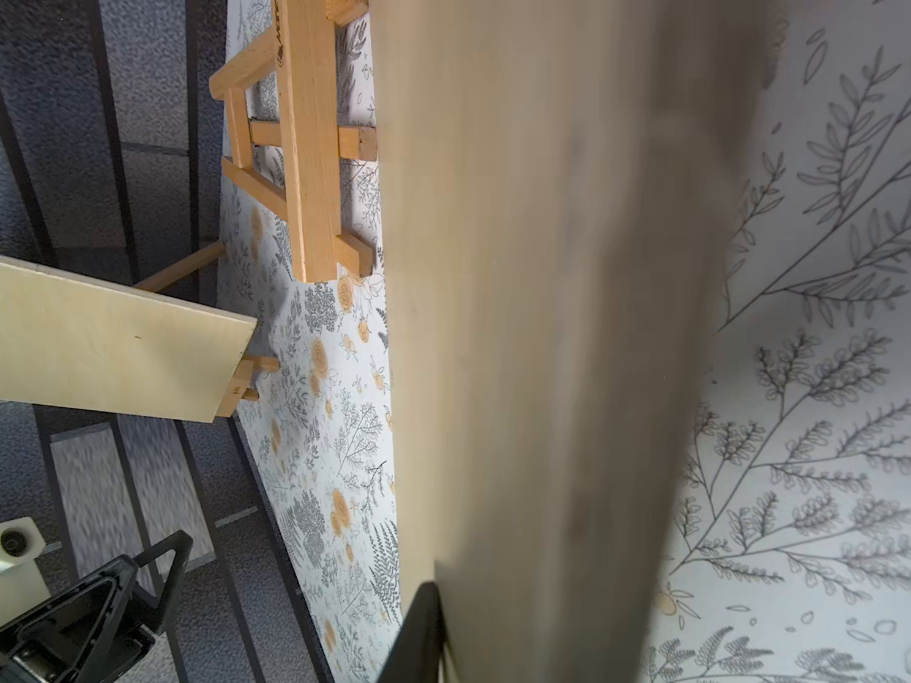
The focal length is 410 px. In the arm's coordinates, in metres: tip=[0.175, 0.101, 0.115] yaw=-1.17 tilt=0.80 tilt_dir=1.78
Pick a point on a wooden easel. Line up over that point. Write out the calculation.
Wooden easel: at (291, 49)
Where the gripper would land: (677, 437)
Gap right in the picture ≈ -0.252 m
Gap up in the picture ≈ 0.174 m
Picture right, in the arm's axes = (cos(yaw), sin(yaw)) = (cos(-1.17), sin(-1.17)) = (0.390, -0.921)
Picture up, in the arm's axes = (-sin(yaw), cos(yaw)) = (0.921, 0.390)
Move = gap right × picture right + gap up × picture up = -0.252 × (0.390, -0.921) + 0.174 × (0.921, 0.390) = (0.062, 0.300) m
Target = tip + move = (0.175, 0.101) + (0.062, 0.300) = (0.237, 0.401) m
Length of the move = √(0.062² + 0.300²) = 0.306 m
Lined up already (within 0.02 m)? 0.306 ≥ 0.02, so no
